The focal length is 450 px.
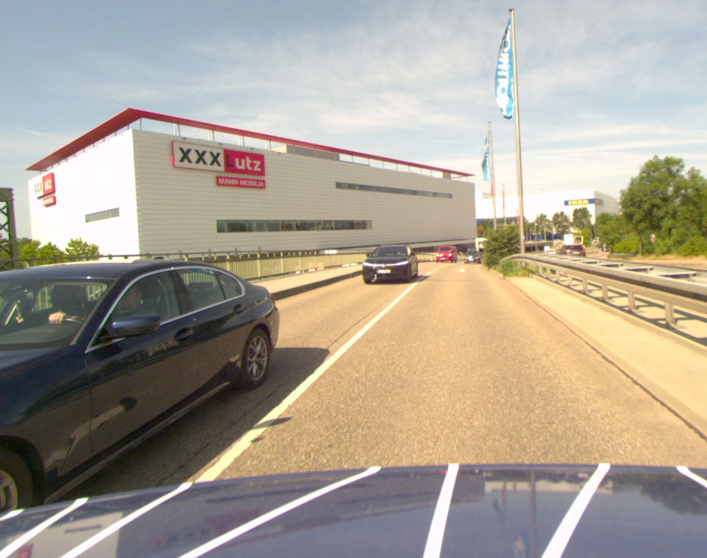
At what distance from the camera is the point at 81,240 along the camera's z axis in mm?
79921

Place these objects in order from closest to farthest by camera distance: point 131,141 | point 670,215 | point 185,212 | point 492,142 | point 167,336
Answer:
point 167,336 → point 670,215 → point 492,142 → point 131,141 → point 185,212

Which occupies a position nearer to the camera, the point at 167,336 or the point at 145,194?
the point at 167,336

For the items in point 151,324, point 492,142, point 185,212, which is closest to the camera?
point 151,324

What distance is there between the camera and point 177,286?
4.56 metres

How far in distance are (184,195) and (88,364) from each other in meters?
87.5

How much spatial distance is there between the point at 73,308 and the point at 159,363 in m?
0.73

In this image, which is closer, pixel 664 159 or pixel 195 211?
pixel 664 159

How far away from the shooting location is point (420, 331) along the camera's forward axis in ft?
27.2

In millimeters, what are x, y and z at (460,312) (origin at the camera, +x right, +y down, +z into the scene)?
(2496, 777, 9914)

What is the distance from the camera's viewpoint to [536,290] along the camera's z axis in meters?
12.0

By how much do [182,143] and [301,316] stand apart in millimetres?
83082

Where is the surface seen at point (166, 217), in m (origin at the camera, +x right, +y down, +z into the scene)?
(-29.82, -10.71, 83.48)

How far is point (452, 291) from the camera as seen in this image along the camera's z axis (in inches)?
564

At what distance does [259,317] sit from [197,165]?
286 ft

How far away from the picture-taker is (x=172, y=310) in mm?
4297

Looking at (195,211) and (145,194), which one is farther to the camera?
(195,211)

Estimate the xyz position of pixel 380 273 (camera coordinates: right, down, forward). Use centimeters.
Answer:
(123, -20, 1732)

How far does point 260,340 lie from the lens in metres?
5.59

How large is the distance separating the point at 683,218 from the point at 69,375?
3318 cm

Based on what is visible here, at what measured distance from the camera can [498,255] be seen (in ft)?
86.8

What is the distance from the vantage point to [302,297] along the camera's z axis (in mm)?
15269

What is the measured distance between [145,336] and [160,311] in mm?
310
